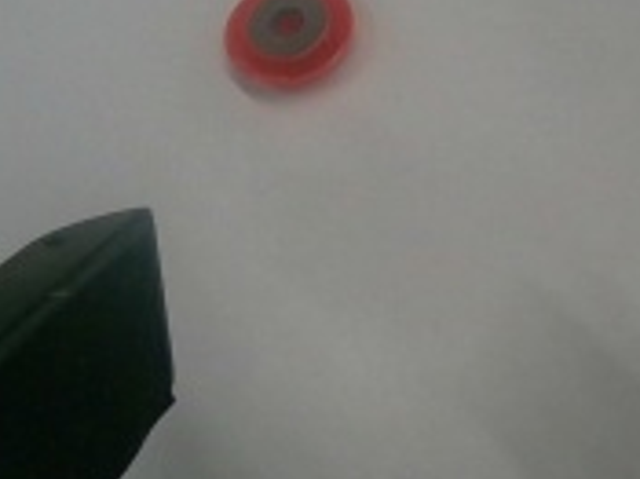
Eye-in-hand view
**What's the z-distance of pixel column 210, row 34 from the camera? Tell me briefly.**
193 mm from the camera.

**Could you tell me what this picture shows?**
A slightly blurry view of a plain pale surface, with a small round object near the top and a dark, angular gripper part reaching in from the left.

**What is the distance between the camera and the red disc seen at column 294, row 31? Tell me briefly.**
Estimated at 180 mm.

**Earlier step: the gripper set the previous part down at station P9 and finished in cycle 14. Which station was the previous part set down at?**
It was set down at station P9.

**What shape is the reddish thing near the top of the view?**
It is round, like a disc or ring.

